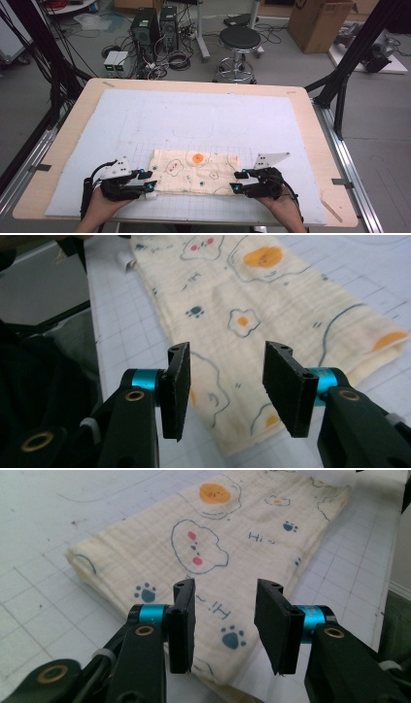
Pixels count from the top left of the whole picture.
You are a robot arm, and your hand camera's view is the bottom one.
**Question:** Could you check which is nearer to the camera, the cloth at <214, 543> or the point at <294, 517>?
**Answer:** cloth at <214, 543>

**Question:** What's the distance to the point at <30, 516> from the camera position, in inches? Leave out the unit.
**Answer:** 7.3

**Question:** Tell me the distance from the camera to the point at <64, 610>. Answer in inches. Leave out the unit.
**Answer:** 5.3

